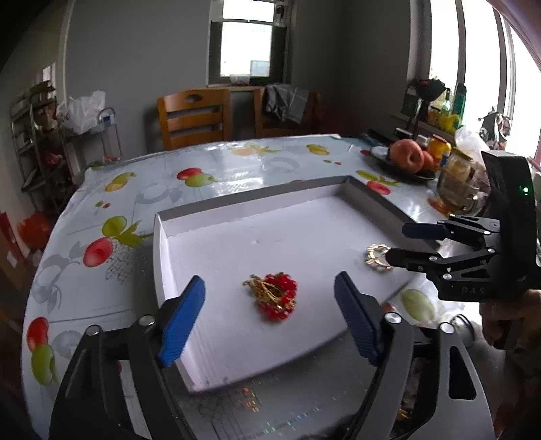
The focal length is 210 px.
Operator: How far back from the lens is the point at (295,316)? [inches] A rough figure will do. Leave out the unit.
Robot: 7
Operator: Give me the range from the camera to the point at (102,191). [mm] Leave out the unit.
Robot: 320
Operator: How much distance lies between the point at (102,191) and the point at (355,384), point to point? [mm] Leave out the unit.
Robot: 498
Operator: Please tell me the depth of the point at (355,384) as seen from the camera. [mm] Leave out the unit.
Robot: 118
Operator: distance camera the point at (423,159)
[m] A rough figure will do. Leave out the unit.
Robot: 0.40
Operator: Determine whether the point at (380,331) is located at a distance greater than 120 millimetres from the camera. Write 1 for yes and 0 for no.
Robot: 0
